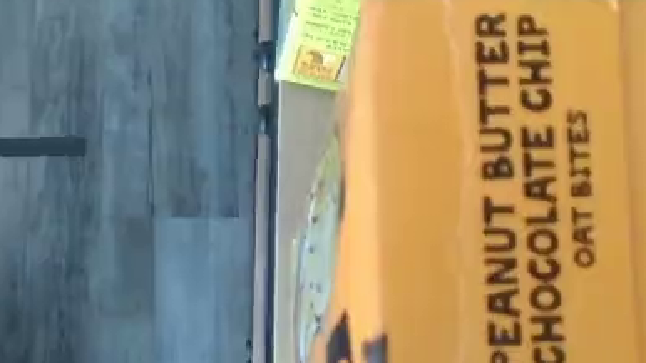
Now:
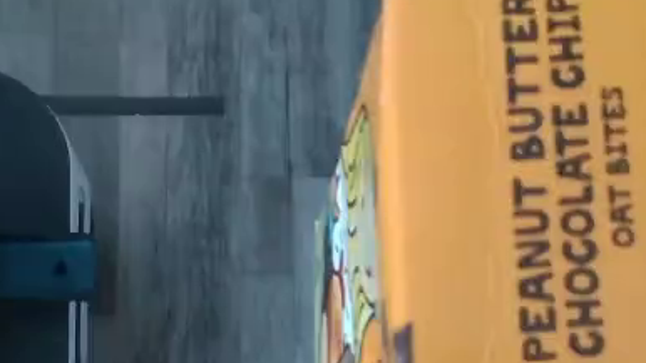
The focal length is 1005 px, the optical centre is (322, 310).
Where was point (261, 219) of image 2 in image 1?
[122, 260]
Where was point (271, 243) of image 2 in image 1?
[132, 283]
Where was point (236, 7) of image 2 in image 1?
[101, 50]
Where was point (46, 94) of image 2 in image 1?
out of view
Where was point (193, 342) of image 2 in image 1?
out of view
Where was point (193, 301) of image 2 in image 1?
[49, 343]
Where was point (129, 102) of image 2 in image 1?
out of view
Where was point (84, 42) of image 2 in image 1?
out of view
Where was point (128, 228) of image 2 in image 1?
out of view
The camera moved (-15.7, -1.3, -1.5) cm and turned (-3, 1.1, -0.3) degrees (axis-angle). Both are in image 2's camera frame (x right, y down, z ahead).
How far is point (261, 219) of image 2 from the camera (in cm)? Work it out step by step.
In image 1: (122, 260)
Lens distortion: small
Corrected for the turn = (122, 260) rotated by (3, -1.1, 0.3) degrees = (101, 206)
Parallax in x = 101 - 261 = -160 px
Pixels from centre = 101 - 322 = -221 px
Depth = (focal length * move right - pixels from centre * move ahead) / parallax = (1005 * (-15.7) - (-221) * (-1.5)) / (-160) = (-15778.5 - 331.5) / (-160) = -16110 / (-160) = 100.7 cm
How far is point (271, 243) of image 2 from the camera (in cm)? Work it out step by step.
In image 1: (132, 283)
Lens distortion: small
Corrected for the turn = (132, 283) rotated by (3, -1.1, 0.3) degrees = (112, 229)
Parallax in x = 112 - 271 = -159 px
Pixels from centre = 112 - 322 = -210 px
Depth = (focal length * move right - pixels from centre * move ahead) / parallax = (1005 * (-15.7) - (-210) * (-1.5)) / (-159) = (-15778.5 - 315) / (-159) = -16093.5 / (-159) = 101.2 cm
